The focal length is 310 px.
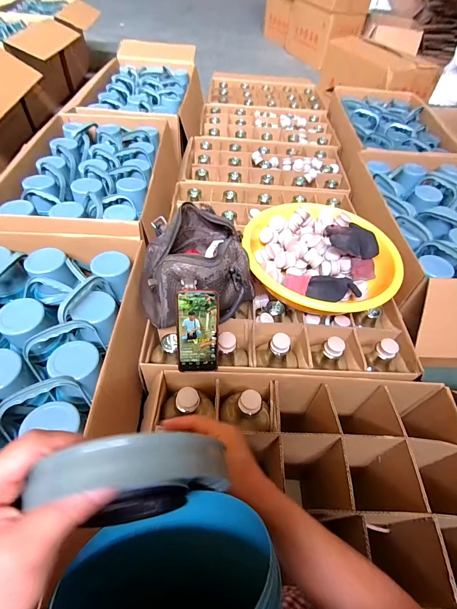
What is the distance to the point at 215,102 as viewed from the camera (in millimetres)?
1607

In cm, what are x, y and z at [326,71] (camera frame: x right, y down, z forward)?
(64.8, -150.7, 218.8)

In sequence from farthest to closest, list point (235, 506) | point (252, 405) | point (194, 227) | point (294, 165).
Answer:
point (294, 165)
point (194, 227)
point (252, 405)
point (235, 506)

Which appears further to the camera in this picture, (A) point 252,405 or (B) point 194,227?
(B) point 194,227

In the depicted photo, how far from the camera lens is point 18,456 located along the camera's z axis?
0.160m

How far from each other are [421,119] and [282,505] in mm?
1761

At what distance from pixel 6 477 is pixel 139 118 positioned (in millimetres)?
1345

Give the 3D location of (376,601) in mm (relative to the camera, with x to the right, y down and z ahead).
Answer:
(134, 269, 246)

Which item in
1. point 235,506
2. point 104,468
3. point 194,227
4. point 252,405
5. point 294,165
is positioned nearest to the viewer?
point 104,468

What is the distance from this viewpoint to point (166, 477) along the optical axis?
0.622 ft

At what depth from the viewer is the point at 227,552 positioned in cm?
24.2

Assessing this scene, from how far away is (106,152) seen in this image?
1066 mm

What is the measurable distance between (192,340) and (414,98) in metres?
1.819

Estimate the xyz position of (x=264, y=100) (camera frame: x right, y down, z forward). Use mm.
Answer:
(179, -980, 1617)

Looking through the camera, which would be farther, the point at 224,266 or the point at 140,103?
the point at 140,103

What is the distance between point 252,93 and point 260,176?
805mm

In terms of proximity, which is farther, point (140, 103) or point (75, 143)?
point (140, 103)

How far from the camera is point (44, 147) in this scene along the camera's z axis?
107.6cm

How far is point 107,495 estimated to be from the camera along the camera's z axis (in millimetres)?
160

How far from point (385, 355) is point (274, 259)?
13.16 inches

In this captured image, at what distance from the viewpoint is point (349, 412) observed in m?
0.736

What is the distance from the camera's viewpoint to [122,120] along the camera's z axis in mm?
1228

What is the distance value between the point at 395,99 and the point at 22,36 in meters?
2.055
